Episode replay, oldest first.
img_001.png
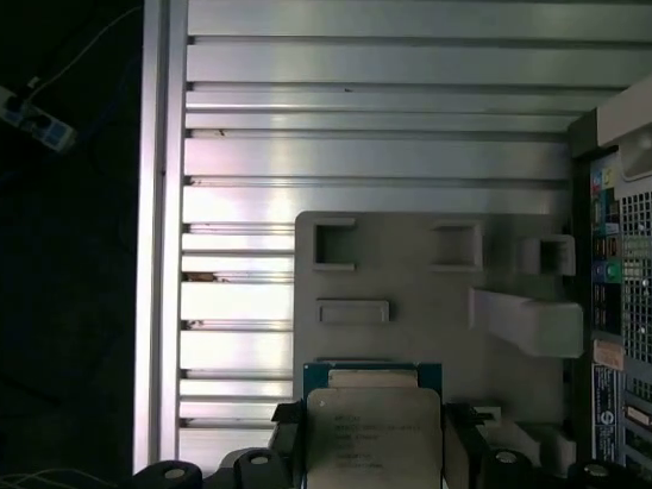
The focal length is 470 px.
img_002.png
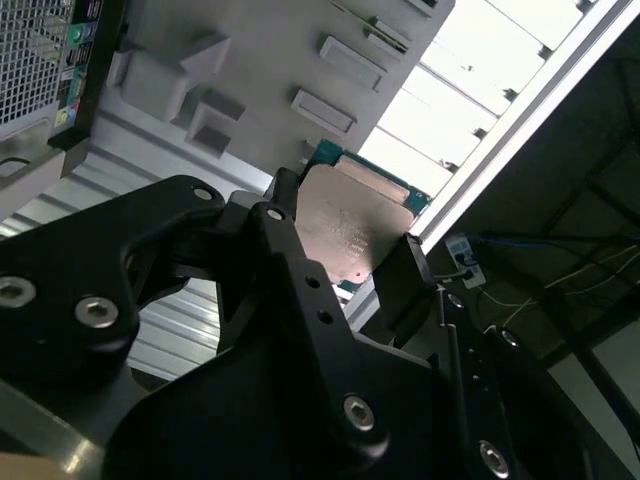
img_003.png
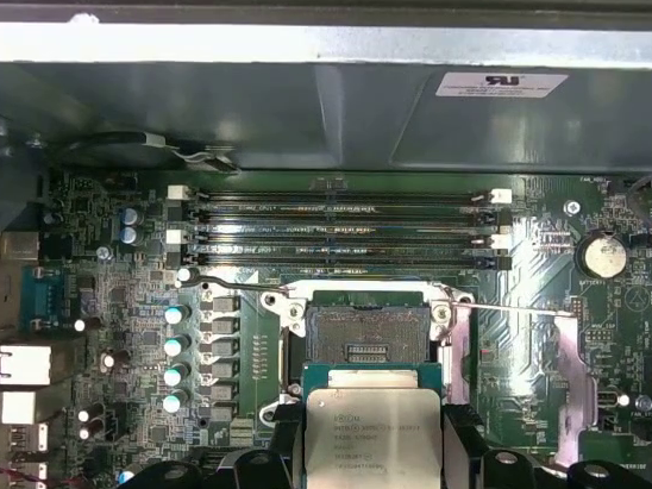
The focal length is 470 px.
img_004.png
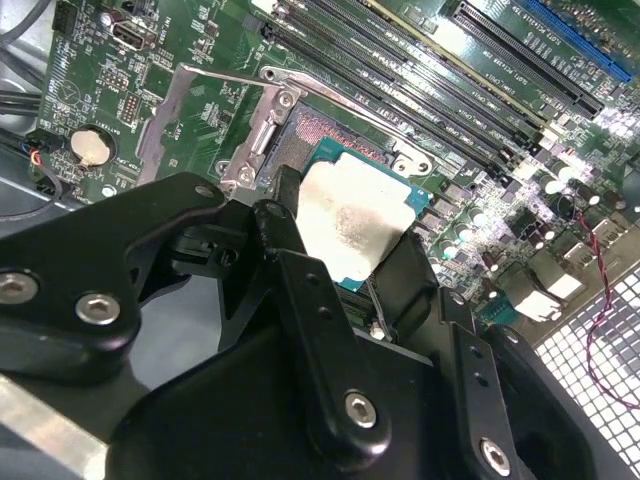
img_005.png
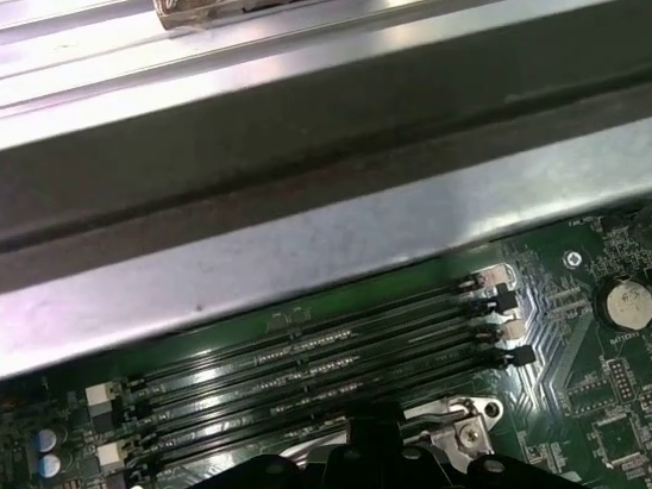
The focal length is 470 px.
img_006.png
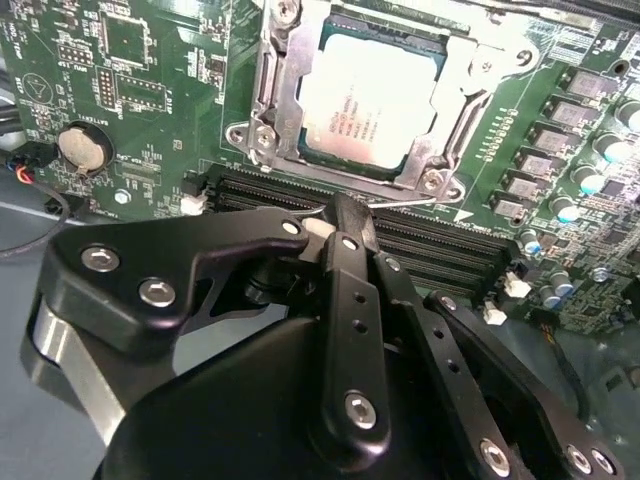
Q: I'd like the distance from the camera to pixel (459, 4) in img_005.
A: 237 millimetres
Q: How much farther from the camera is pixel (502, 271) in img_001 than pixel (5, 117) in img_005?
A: 147 millimetres
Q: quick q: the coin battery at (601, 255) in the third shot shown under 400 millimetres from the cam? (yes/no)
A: yes
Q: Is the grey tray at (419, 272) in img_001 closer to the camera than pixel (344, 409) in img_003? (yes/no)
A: no
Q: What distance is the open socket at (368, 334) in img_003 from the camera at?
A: 227 millimetres
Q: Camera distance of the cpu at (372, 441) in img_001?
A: 143 millimetres
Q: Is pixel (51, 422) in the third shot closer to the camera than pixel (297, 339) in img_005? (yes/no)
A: no
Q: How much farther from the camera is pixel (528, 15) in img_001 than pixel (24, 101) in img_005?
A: 157 millimetres
